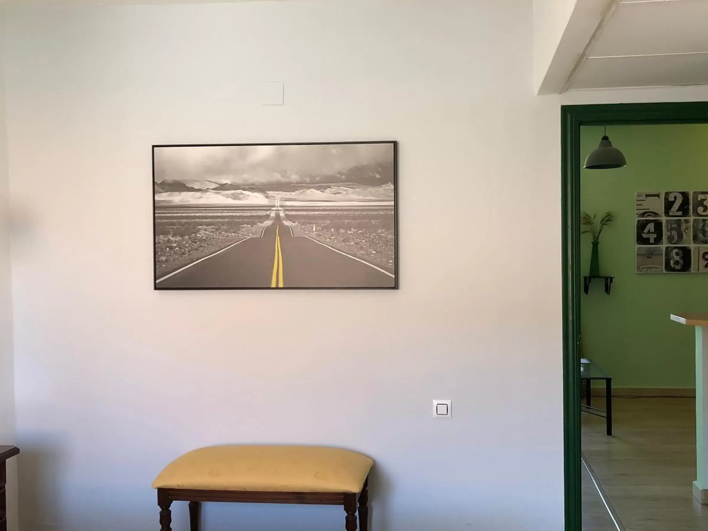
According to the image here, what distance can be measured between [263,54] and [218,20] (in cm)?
28

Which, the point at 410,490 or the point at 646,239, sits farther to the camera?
the point at 646,239

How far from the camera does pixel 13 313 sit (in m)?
2.96

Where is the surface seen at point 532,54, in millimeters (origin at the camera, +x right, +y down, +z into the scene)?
(829, -978, 2632)

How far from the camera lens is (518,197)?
265cm

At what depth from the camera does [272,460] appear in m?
2.54

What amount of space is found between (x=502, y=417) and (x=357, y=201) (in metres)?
1.23

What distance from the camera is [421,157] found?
270 cm

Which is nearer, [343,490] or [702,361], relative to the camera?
[343,490]

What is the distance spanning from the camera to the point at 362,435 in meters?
2.75

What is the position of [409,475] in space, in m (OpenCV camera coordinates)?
(0.27, 1.01, 2.72)

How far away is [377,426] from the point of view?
9.00 feet

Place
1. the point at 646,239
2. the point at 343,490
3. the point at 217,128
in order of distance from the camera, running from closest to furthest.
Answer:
the point at 343,490, the point at 217,128, the point at 646,239

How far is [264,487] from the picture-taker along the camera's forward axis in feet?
7.94

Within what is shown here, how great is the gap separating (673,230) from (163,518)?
17.2 ft

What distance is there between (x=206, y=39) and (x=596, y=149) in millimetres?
2875

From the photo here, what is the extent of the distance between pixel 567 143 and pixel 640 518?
2081 millimetres

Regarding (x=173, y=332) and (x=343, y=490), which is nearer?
(x=343, y=490)

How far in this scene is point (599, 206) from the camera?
5749 millimetres

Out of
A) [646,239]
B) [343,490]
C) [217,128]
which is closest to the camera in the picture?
[343,490]

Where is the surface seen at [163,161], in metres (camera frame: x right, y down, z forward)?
(-0.92, -0.50, 2.83)

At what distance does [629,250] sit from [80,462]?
16.8ft

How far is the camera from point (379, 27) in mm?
2718
